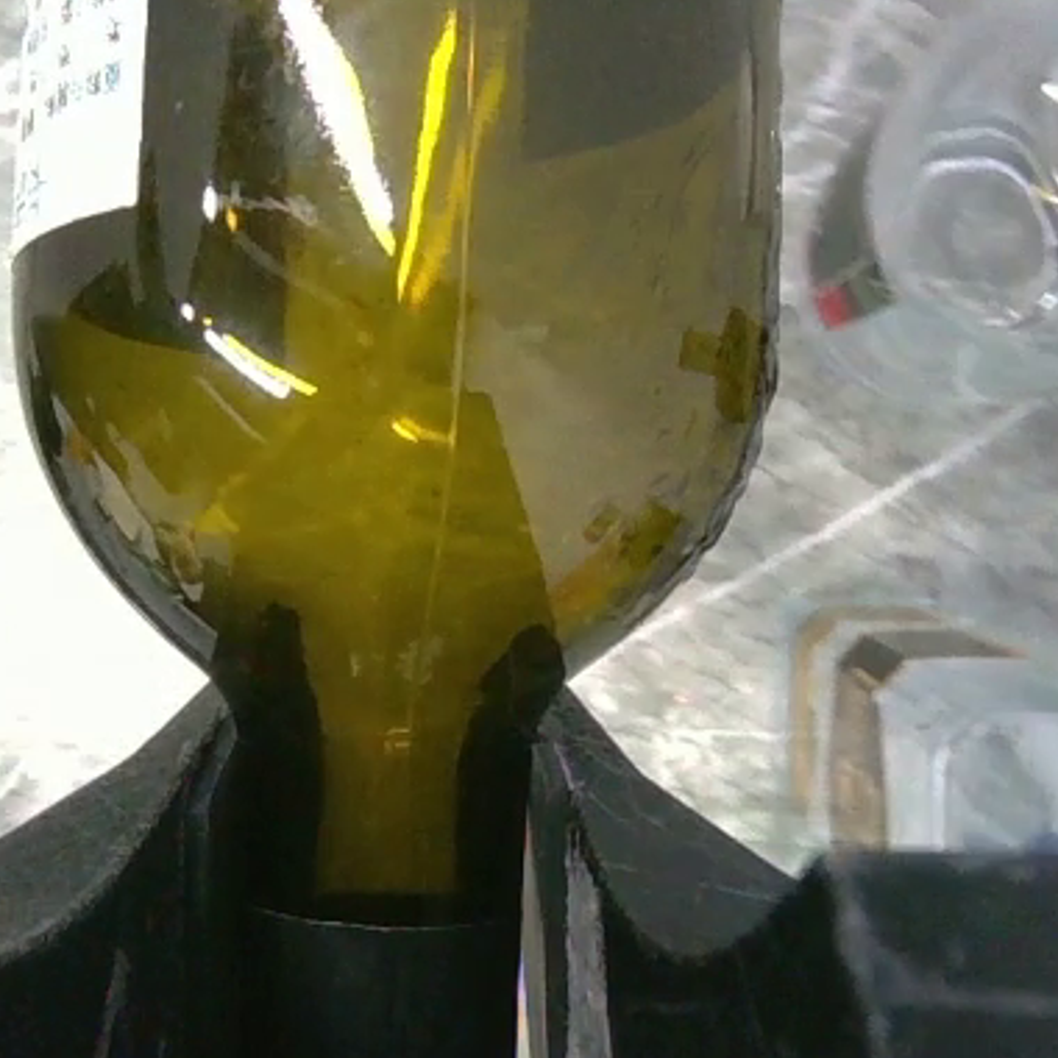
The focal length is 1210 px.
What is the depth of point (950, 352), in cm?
29.3
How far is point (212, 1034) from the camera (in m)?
0.109
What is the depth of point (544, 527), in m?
0.101
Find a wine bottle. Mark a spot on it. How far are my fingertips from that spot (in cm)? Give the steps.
Where the fingertips would meet: pixel (403, 701), depth ~ 14.9 cm
Wine bottle: pixel (399, 212), depth ~ 9.3 cm
Forward = object depth - fingertip depth = 9.3 - 14.9 = -5.6 cm
Right of the fingertips ~ 0.2 cm
Down from the fingertips ~ -4.4 cm
Straight-line distance = sqrt(forward**2 + right**2 + down**2) = sqrt((-5.6)**2 + 0.2**2 + (-4.4)**2) = 7.1 cm
